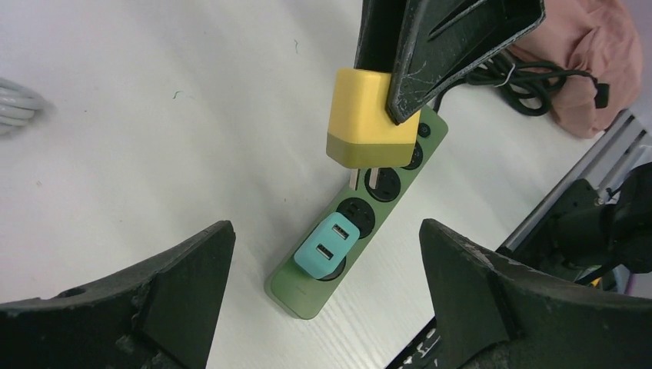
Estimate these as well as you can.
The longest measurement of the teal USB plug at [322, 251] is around 2 inches.
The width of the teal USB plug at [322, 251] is 1 inch.
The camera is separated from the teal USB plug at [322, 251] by 9 inches.
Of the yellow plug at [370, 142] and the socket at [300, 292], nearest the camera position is the yellow plug.
